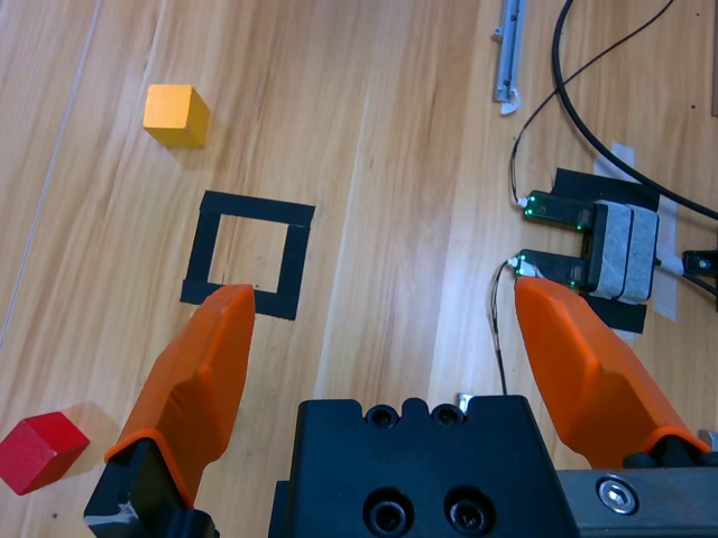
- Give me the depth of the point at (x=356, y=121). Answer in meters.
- about 0.403 m
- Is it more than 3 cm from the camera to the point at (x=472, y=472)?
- yes
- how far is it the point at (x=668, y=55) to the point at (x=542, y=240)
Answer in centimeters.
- about 21.2 cm
